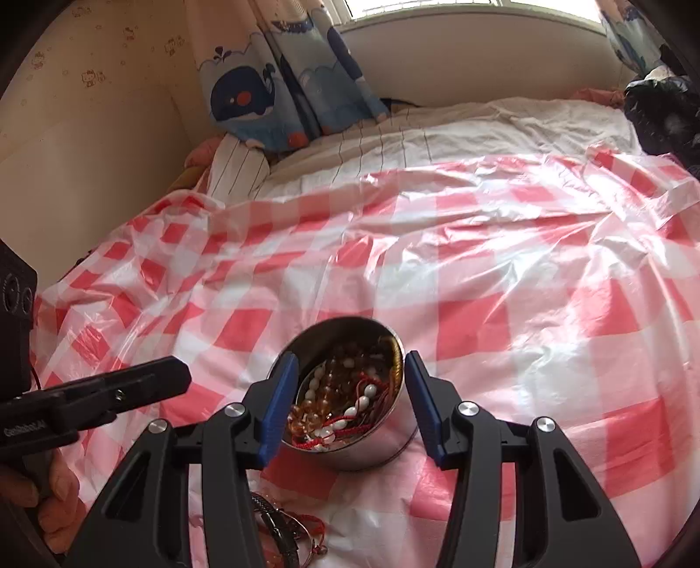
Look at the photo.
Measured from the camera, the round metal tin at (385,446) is 5.2 inches away.
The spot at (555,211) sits 9.2 inches from the camera.
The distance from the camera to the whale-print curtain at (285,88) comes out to 24.6 inches.
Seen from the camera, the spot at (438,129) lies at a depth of 21.1 inches.
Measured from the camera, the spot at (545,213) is 9.3 inches away.
